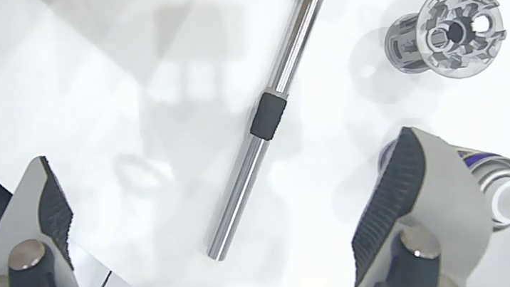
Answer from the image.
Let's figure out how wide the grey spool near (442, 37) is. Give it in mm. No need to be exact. 75mm
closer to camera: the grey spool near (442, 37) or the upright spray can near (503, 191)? The upright spray can
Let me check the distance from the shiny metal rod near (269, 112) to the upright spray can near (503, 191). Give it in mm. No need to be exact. 143mm
